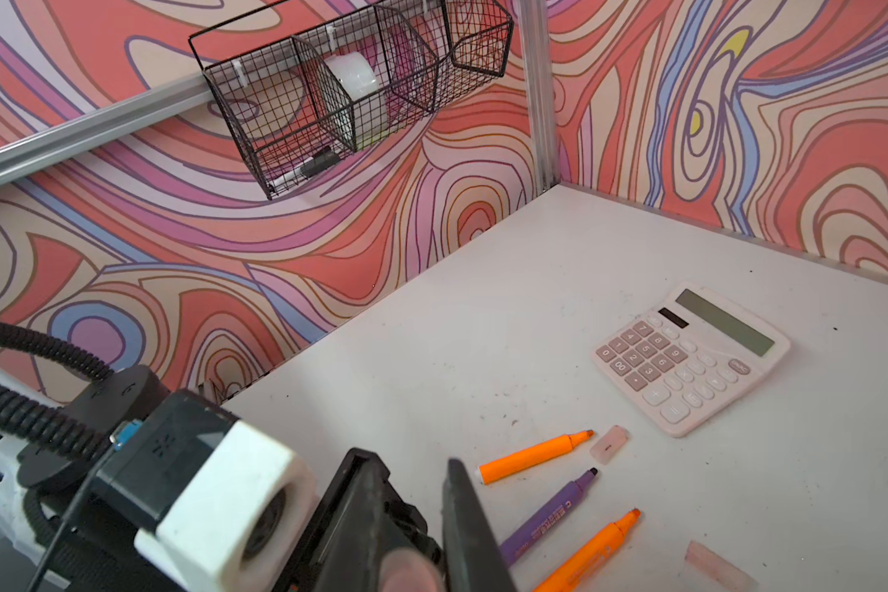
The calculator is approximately 152mm in width.
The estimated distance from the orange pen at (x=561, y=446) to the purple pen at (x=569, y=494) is 44mm.
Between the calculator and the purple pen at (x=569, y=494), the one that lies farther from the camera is the calculator.
